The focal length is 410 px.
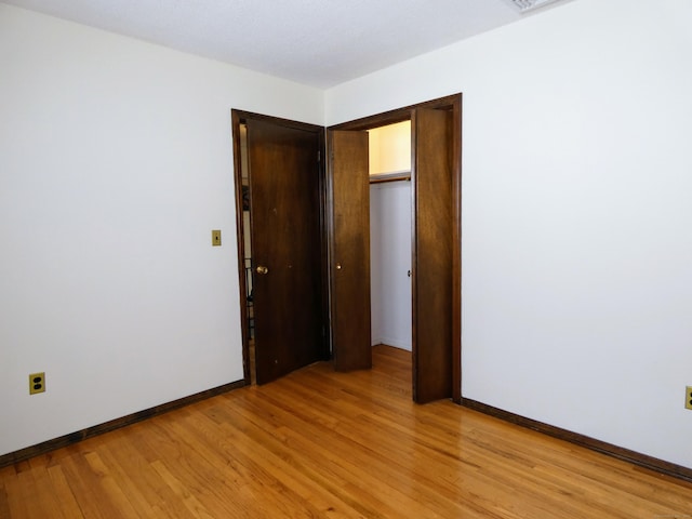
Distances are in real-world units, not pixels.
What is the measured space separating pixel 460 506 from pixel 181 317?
6.73 ft

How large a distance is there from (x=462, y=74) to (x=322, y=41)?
917mm

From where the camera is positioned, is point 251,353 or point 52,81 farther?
point 251,353

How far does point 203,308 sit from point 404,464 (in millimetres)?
1711

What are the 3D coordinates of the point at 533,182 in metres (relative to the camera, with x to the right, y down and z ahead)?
(1.09, -0.45, 2.40)

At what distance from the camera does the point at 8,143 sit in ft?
7.04

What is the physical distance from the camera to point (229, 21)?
2318mm

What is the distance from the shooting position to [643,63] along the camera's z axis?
1988 millimetres

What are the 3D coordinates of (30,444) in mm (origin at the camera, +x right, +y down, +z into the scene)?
(-1720, 1012, 2256)

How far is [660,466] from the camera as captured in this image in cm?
204

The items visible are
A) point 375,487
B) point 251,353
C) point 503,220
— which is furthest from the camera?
point 251,353

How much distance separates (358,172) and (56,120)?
2.02 m

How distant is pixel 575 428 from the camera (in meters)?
2.31

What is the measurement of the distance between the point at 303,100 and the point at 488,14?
166 centimetres

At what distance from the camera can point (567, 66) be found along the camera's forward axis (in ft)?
7.29

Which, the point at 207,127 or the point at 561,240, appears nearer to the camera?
the point at 561,240

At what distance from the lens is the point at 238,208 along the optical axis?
10.2 feet

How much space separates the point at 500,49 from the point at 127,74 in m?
2.28

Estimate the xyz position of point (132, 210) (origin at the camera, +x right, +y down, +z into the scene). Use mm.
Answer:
(-1337, -308, 2588)

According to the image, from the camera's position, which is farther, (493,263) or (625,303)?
(493,263)

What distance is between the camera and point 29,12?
218 cm

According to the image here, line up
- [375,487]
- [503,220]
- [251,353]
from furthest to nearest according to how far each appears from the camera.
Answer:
[251,353] > [503,220] > [375,487]

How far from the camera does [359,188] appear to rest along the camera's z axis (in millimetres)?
3398
